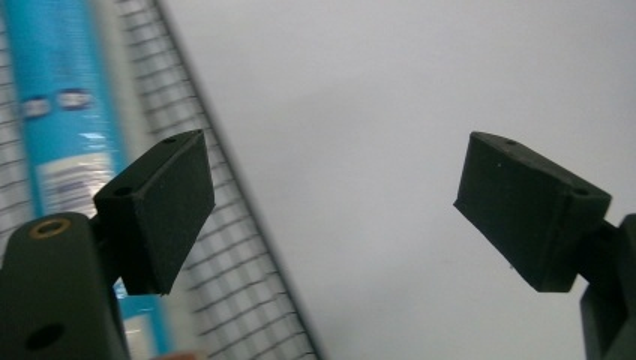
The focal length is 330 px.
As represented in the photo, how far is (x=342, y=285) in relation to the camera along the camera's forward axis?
0.675 ft

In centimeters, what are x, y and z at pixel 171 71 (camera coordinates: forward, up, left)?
(22.1, 7.4, 10.0)

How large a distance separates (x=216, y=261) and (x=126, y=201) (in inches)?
5.44

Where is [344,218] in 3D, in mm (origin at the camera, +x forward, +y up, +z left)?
(217, -25, -17)

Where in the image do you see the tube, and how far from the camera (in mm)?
(65,96), 149 mm

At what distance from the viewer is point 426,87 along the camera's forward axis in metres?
0.25

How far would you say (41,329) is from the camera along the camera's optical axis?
0.05 metres

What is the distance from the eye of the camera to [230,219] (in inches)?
8.03

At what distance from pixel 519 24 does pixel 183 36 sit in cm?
28.0

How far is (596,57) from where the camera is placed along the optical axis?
288 mm

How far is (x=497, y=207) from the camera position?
0.09m

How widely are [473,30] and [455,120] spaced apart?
89 mm

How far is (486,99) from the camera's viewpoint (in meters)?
0.26

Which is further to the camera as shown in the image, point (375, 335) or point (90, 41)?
point (375, 335)

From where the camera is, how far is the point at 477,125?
0.827 ft

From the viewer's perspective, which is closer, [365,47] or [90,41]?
[90,41]

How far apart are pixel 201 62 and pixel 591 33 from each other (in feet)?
1.12

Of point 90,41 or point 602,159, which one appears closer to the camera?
point 90,41
